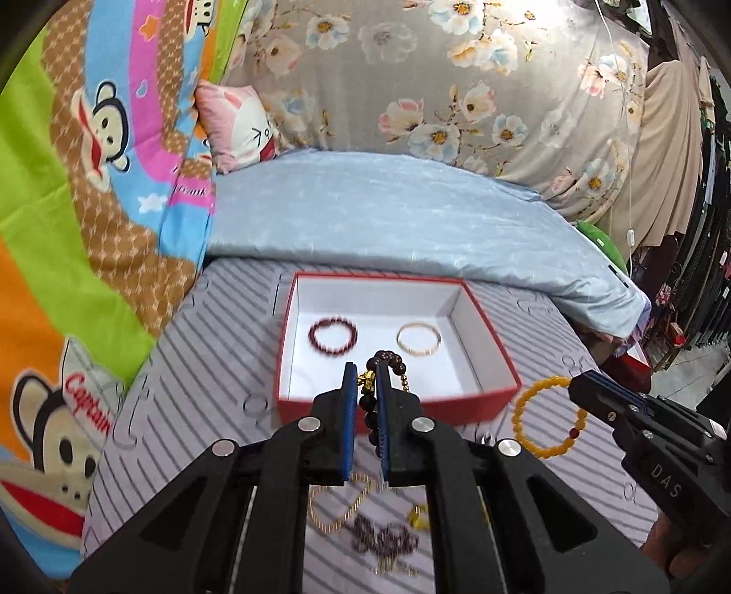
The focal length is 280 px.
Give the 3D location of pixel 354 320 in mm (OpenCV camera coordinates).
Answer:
(-15, 32, 377)

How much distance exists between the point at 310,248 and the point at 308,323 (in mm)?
149

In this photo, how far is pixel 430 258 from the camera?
0.478 m

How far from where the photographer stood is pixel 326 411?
0.266ft

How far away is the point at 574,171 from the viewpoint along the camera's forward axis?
3.031 feet

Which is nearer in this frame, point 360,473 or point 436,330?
point 360,473

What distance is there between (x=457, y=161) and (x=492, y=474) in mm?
1291

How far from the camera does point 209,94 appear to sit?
0.621 m

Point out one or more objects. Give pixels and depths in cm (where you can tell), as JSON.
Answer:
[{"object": "dark beaded bracelet", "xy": [389, 359]}, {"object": "garnet-red bracelet", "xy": [333, 336]}, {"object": "red box", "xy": [497, 365], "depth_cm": 28.0}, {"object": "gold bangle", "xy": [418, 339]}]

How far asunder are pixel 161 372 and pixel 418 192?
0.792 m

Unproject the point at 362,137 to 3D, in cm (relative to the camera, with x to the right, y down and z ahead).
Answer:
(-1.5, -66.4, 104.3)

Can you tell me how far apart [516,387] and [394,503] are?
0.512ft

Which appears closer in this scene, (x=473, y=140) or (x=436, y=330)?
(x=436, y=330)

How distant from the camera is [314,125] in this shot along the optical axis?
994 millimetres

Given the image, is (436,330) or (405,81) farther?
(405,81)

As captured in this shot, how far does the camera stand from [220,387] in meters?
0.263

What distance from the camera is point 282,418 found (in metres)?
0.218

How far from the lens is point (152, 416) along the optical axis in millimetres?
211
